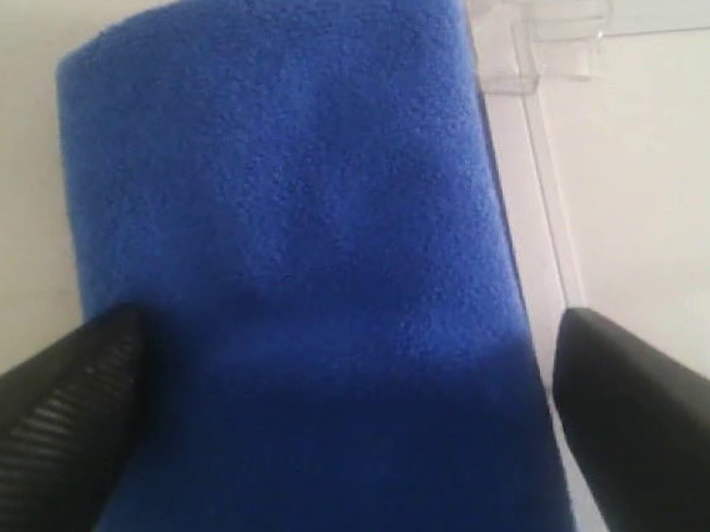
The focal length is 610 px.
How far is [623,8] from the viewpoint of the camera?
16.7 cm

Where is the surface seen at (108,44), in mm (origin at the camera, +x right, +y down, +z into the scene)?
(-50, -45, 123)

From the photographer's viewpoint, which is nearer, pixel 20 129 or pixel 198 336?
pixel 198 336

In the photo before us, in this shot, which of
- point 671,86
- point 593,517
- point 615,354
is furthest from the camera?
point 671,86

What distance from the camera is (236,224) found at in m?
0.11

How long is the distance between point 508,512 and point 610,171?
3.53 inches

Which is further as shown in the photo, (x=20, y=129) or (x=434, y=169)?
(x=20, y=129)

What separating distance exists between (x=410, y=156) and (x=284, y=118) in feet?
0.08

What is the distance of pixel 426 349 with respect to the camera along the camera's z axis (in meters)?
0.11

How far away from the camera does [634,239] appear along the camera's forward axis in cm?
15.2

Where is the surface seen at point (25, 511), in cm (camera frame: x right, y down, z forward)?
(-4.2, 3.1, 8.2)

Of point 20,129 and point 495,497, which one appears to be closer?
point 495,497

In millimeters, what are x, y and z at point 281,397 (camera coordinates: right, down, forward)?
(-13, 23, 111)

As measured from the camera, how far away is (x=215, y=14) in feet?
0.39

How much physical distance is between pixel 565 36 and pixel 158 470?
5.67 inches

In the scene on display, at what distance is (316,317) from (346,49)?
0.170 feet

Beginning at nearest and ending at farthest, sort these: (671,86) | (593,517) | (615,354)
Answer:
1. (615,354)
2. (593,517)
3. (671,86)

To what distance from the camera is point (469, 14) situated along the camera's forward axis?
0.537 feet

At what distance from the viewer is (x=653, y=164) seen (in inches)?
6.19

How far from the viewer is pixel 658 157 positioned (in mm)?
158

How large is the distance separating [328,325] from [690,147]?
0.11 m

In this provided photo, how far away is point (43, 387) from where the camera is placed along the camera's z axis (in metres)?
0.09

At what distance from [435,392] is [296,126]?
2.17 inches
